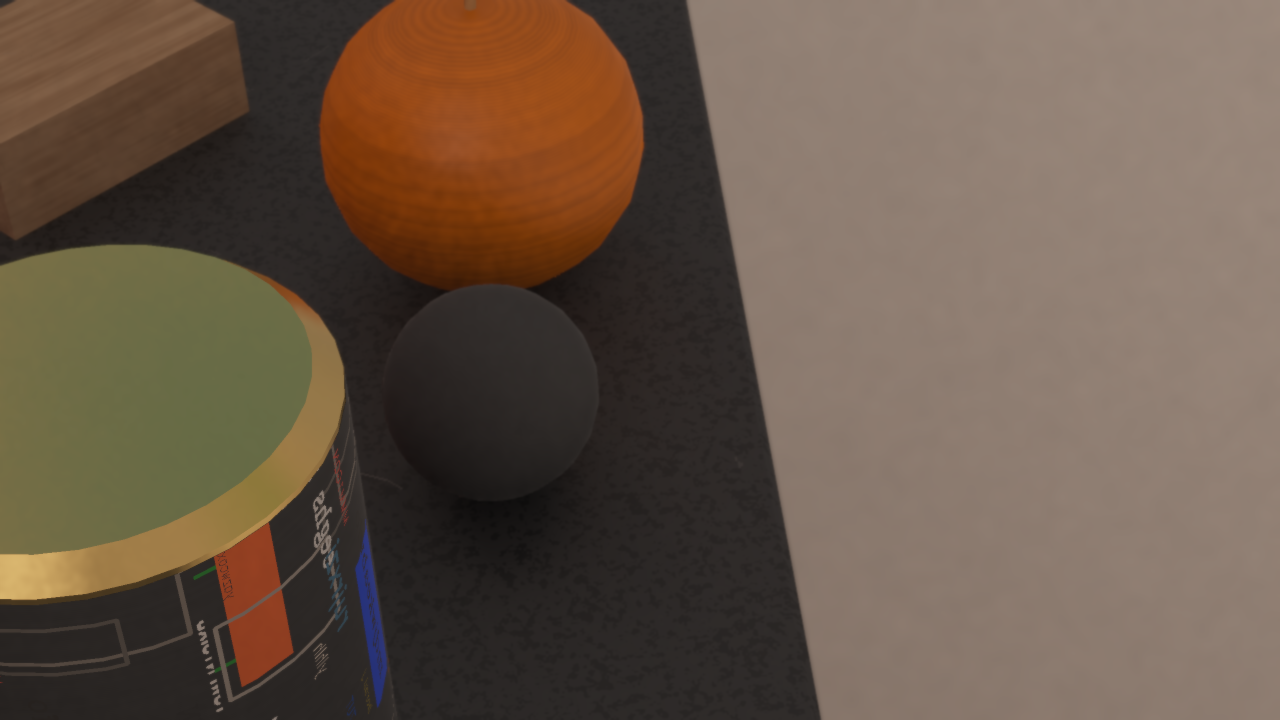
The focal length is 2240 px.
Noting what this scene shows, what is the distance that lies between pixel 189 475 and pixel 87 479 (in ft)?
0.044

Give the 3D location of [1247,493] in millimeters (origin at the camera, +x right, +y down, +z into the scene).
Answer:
(389, 85, 1436)

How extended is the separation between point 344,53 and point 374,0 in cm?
12.5

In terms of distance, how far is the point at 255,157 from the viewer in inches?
21.59

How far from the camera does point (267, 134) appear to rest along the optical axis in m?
0.556

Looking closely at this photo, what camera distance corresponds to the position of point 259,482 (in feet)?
0.972

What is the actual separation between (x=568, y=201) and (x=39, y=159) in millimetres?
135

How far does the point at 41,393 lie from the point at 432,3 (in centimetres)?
18.9

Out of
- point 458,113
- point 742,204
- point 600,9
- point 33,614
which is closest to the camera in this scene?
point 33,614

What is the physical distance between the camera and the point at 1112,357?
1.544 metres

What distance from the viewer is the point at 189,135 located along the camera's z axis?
552 millimetres

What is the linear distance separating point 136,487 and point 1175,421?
126.9 cm

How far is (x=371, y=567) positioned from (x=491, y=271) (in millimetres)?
150

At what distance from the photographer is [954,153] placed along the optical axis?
5.706ft

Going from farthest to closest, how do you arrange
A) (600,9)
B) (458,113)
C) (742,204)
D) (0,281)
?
(742,204), (600,9), (458,113), (0,281)

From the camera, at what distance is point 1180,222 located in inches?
65.39

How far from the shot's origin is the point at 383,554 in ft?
1.445

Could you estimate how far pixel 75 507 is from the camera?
0.958 feet

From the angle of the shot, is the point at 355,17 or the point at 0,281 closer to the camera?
the point at 0,281

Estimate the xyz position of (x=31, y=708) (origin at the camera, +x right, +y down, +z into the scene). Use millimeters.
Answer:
(-81, 46, 298)

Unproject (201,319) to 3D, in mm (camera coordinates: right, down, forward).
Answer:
(-63, -6, 321)

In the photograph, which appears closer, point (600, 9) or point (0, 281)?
point (0, 281)
